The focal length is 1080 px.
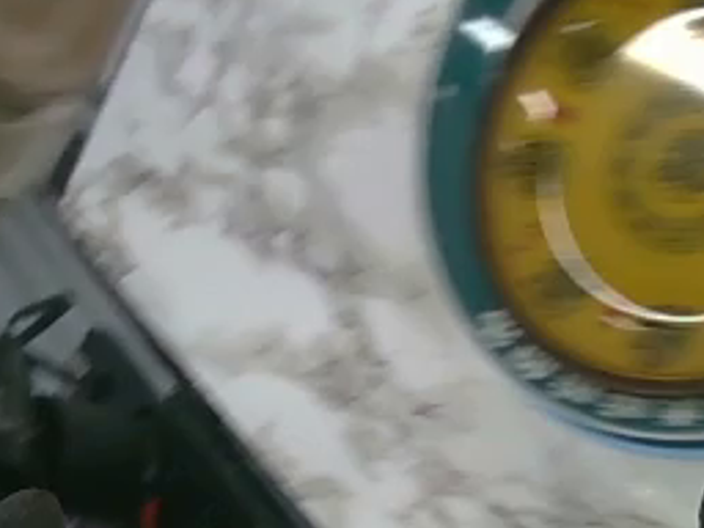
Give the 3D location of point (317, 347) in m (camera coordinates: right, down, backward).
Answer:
(-0.016, 0.040, -0.508)

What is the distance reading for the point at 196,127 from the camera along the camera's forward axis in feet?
2.066

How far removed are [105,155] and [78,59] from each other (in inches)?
22.97

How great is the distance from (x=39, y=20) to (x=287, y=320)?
411mm

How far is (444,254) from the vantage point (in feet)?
1.217

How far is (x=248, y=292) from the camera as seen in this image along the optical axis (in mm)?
558

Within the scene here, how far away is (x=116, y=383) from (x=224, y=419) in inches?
3.82

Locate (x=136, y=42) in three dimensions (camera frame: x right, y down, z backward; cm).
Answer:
(-13.5, -13.8, -70.4)

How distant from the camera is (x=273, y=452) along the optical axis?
0.515 m

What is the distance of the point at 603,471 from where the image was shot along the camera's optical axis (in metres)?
0.378

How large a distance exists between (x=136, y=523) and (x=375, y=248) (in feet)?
0.656

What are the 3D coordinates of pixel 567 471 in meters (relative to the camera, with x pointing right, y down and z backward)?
(0.080, 0.076, -0.389)

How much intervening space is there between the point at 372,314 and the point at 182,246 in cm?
16.6

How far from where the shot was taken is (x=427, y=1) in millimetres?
508

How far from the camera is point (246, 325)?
0.552m

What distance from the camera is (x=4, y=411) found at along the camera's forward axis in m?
0.496

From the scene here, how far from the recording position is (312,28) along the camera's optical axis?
570mm

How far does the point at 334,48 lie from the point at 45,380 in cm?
27.7
